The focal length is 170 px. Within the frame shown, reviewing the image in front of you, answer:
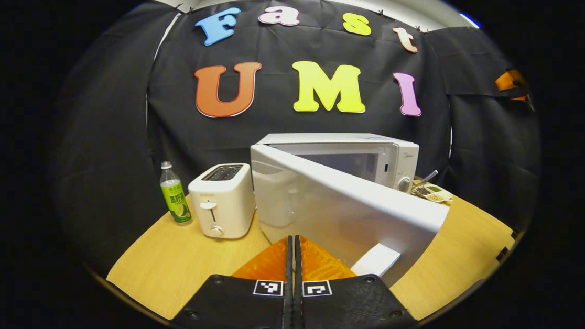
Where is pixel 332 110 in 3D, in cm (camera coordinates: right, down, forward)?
(17.0, -26.4, 67.7)

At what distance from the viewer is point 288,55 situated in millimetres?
609

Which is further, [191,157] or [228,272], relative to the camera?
[191,157]

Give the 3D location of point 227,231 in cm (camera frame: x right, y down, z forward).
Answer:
(-14.9, 17.4, 33.4)

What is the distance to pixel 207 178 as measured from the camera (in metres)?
0.347

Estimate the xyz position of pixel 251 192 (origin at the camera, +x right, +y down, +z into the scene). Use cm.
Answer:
(-11.2, 8.7, 44.5)

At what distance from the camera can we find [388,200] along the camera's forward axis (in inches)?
3.73

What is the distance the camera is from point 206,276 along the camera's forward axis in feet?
0.704

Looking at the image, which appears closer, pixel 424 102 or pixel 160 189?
pixel 160 189

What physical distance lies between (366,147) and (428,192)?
43.5 centimetres

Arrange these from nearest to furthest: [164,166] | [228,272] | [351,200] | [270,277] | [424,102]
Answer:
[270,277], [351,200], [228,272], [164,166], [424,102]

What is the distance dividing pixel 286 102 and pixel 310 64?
24.6 cm

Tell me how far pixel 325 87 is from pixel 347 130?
24.3cm

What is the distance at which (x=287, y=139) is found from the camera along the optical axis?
361 millimetres

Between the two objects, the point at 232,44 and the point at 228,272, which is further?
the point at 232,44

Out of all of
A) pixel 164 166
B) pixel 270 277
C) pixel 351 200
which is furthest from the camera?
pixel 164 166

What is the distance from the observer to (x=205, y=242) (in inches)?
12.60

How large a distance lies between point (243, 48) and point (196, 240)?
33.47 inches

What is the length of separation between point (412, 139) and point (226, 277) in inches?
37.94

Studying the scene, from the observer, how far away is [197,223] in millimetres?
388

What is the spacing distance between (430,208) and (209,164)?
0.716m

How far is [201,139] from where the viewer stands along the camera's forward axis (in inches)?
24.30

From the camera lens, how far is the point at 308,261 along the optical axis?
0.095 m
